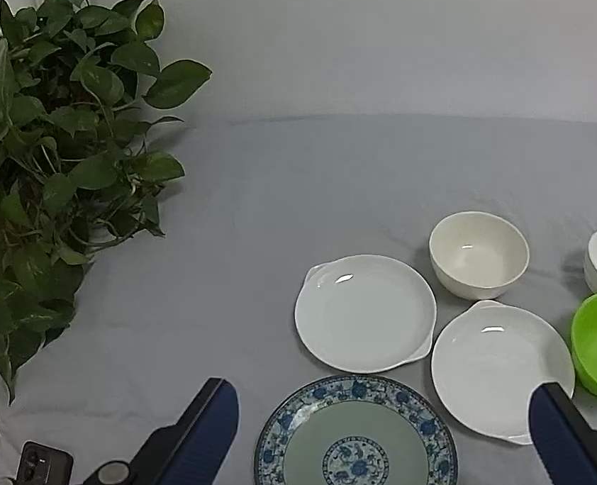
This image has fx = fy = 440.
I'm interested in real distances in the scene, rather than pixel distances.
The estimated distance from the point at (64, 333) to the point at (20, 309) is 90 mm.
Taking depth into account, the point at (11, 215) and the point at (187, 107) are 429 mm apart.
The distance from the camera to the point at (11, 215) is 413 mm.
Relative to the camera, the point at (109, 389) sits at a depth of 441 mm.
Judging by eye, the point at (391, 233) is 534 mm from the camera.
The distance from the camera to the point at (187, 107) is 767 mm.
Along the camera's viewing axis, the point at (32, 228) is 464 mm out.
